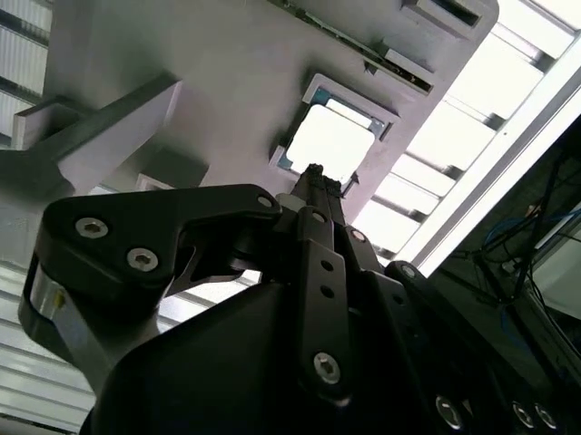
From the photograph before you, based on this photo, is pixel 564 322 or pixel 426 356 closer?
pixel 426 356

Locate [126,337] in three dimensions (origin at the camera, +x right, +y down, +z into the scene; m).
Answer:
(-0.031, 0.023, 0.069)

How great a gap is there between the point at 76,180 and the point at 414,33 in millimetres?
181

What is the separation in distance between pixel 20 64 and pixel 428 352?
0.269 m

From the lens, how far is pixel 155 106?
191mm

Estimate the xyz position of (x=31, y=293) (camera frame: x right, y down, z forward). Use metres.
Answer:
(-0.057, 0.017, 0.079)

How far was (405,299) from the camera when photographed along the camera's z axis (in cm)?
9.5

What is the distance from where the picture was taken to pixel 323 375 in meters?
0.062

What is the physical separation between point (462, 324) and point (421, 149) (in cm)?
15.9

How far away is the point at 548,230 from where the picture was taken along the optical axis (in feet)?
3.242

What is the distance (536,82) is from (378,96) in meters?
0.095

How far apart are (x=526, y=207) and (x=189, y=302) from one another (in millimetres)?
1238

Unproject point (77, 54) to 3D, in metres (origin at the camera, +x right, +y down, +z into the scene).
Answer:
(-0.124, -0.094, 0.209)

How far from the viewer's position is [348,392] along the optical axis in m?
0.061

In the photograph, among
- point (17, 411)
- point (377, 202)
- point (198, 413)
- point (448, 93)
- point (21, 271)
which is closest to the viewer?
point (198, 413)

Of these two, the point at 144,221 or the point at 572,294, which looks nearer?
the point at 144,221

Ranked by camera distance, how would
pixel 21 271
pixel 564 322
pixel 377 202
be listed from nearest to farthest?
pixel 377 202 < pixel 21 271 < pixel 564 322

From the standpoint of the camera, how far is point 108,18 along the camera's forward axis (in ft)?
0.649

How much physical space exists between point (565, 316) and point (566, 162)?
624 mm

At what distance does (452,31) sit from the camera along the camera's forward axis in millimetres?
179

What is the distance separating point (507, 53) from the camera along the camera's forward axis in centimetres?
20.4

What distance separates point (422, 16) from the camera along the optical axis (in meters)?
0.189

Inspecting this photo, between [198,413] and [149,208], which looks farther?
[149,208]
